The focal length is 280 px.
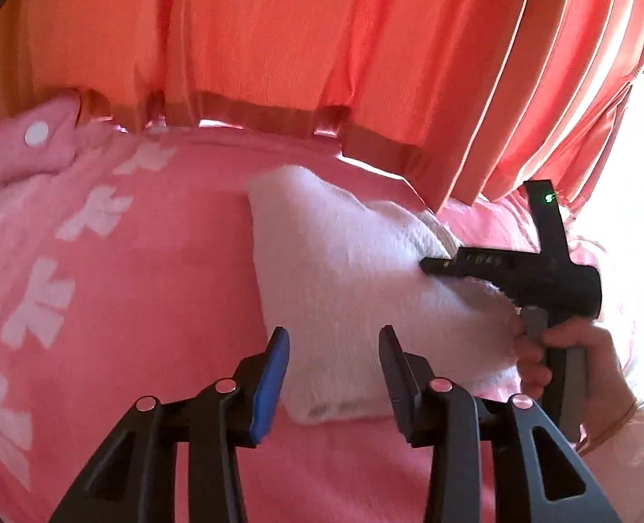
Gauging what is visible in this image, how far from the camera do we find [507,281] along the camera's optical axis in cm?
16.5

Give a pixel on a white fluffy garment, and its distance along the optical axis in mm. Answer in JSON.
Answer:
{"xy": [343, 260], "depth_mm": 226}

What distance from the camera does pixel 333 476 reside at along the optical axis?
0.505 feet

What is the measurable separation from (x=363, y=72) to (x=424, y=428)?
1.603 ft

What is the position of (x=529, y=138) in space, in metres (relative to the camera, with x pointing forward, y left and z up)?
(0.481, -0.497, 0.301)

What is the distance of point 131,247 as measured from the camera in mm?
244

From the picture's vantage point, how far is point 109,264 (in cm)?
22.1

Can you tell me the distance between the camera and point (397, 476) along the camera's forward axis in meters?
0.159

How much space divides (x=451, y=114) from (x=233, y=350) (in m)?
0.444

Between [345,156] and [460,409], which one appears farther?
[345,156]

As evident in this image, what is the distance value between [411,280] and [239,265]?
163mm

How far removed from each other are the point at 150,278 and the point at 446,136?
1.497 ft

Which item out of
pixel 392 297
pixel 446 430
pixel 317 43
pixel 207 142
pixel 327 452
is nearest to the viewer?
pixel 446 430

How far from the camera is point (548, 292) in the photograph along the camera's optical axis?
140mm

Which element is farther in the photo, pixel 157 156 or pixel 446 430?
pixel 157 156

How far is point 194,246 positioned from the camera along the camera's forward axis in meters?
0.269

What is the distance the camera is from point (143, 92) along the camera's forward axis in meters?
0.335

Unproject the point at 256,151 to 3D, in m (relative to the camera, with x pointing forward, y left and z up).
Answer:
(0.432, 0.111, 0.183)
